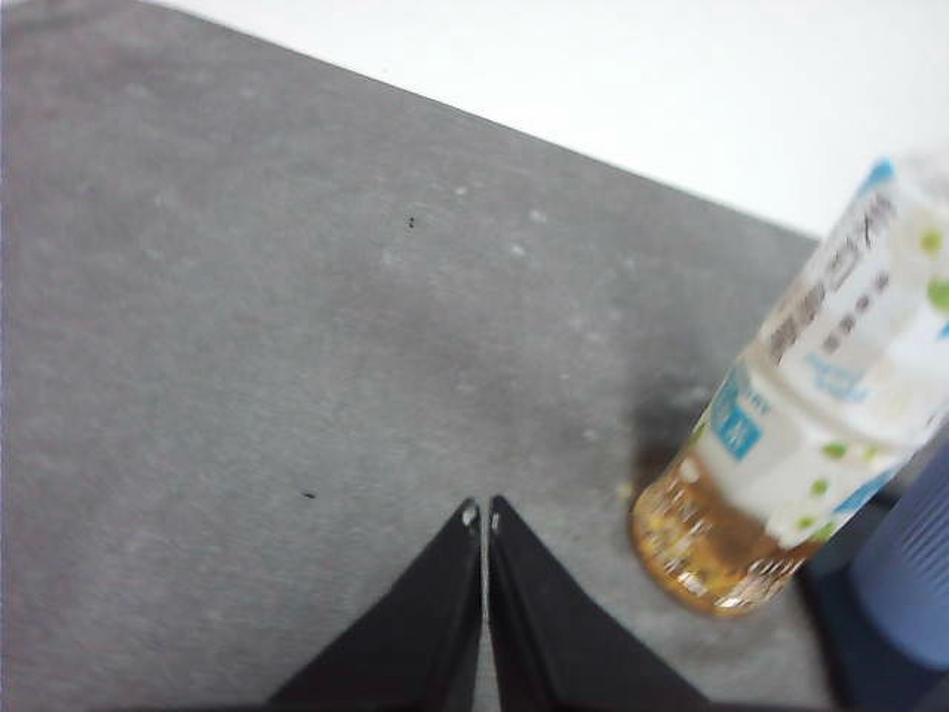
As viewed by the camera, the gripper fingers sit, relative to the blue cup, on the left.
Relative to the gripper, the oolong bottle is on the right.
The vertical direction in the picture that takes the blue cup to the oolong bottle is up.
